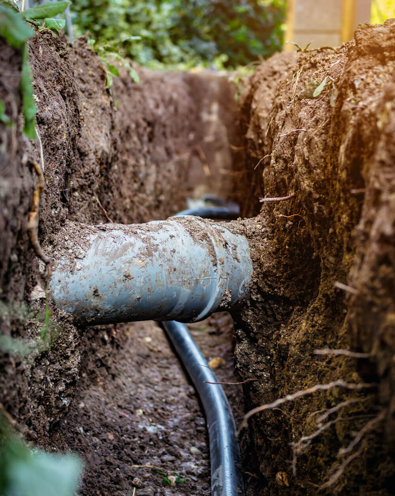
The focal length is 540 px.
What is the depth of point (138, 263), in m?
0.683
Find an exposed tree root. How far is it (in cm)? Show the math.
Location: (36, 218)
Endpoints: (34, 162), (46, 275)
Size in the image = √((46 − 34)² + (275 − 162)²) = 114 px
Actual size ≈ 12.6 cm
Depth = focal length × actual size / size in the image = 540 × 12.6 / 114 = 59.7 cm
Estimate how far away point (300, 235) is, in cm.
73.7
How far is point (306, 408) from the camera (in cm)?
65.7
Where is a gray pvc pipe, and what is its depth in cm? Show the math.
Location: (150, 271)
Endpoints: (52, 275), (251, 266)
Size in the image = √((251 − 52)² + (275 − 266)²) = 199 px
Actual size ≈ 25.9 cm
Depth = focal length × actual size / size in the image = 540 × 25.9 / 199 = 70.3 cm
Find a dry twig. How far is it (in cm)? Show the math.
Location: (303, 393)
Endpoints: (244, 416), (376, 384)
Size in the image = √((376 − 244)² + (416 − 384)²) = 136 px
Actual size ≈ 13.8 cm
Depth = focal length × actual size / size in the image = 540 × 13.8 / 136 = 54.8 cm
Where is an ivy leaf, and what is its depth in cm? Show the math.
Location: (27, 96)
Endpoints: (23, 46), (31, 138)
Size in the image = √((31 − 23)² + (138 − 46)²) = 92 px
Actual size ≈ 9.5 cm
Depth = focal length × actual size / size in the image = 540 × 9.5 / 92 = 55.8 cm
